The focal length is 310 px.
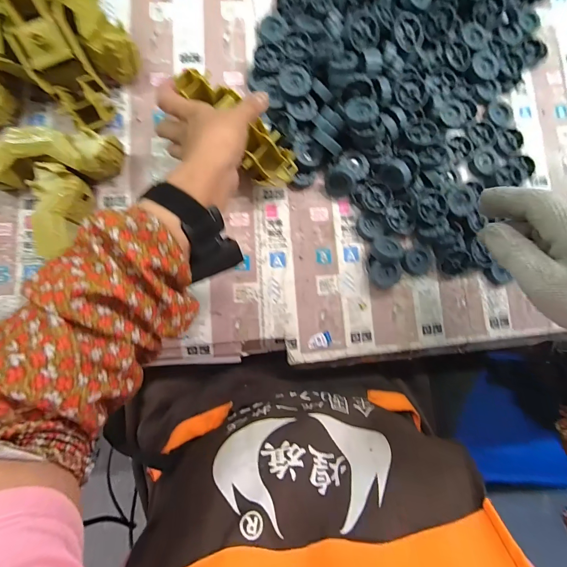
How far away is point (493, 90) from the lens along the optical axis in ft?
1.38

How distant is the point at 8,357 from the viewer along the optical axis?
187mm

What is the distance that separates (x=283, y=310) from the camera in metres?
0.39

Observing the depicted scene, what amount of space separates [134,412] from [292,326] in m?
0.26

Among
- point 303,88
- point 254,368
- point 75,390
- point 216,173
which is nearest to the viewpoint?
point 75,390

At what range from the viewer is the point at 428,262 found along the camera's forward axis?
1.325ft

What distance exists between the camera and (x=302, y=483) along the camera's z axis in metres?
0.26

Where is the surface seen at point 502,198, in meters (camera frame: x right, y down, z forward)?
(0.211, -0.083, 0.292)

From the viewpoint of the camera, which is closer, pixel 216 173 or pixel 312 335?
pixel 216 173

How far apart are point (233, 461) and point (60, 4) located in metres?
0.50

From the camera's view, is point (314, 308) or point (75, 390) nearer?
point (75, 390)

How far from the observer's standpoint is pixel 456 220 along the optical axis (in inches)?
15.57

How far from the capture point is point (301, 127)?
1.264ft

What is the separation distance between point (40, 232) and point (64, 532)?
0.898ft

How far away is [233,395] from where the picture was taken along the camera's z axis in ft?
1.38

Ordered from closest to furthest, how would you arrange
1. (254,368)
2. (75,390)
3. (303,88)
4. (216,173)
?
1. (75,390)
2. (216,173)
3. (303,88)
4. (254,368)

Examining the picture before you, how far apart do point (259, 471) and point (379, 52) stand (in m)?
0.47

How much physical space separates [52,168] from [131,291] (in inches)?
9.05

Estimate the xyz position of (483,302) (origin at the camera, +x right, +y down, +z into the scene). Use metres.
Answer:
(0.267, 0.024, 0.415)

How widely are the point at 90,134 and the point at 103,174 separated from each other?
4.5cm

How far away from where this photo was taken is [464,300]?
16.24 inches

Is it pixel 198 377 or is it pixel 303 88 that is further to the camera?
pixel 198 377

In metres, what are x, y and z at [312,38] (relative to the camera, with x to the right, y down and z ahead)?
(0.038, -0.314, 0.377)
